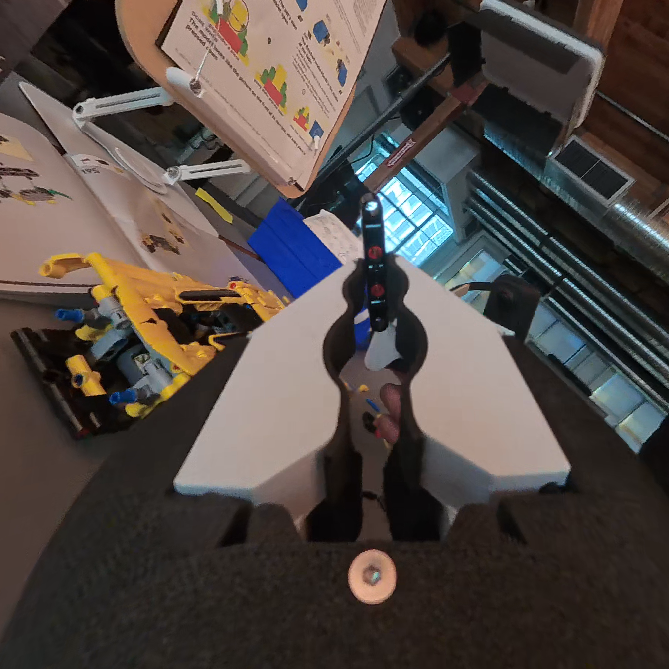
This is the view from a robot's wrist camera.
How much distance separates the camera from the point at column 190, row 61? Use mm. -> approx. 379 millimeters
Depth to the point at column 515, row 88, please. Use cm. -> approx. 82.0 centimeters
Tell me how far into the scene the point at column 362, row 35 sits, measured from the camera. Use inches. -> approx. 22.5 inches
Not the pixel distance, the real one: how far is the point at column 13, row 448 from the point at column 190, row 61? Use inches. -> approx. 14.5 inches
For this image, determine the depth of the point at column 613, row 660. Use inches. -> approx. 1.7 inches
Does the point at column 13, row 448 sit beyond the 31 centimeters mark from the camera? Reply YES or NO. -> NO
